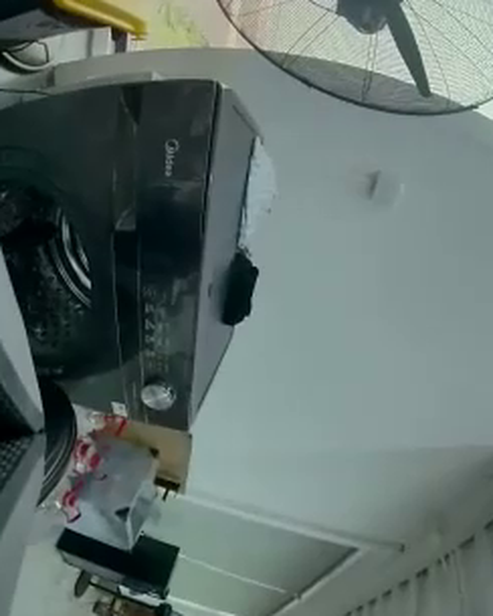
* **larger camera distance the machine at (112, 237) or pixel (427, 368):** Pixel (427, 368)
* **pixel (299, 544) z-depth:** 2.05 m
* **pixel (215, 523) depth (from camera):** 2.13 m
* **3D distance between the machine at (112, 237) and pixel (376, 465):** 1.69 m
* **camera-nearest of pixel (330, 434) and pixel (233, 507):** Pixel (330, 434)
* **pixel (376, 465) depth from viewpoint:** 1.50 m
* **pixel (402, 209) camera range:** 1.11 m
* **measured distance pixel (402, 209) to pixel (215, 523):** 2.52 m
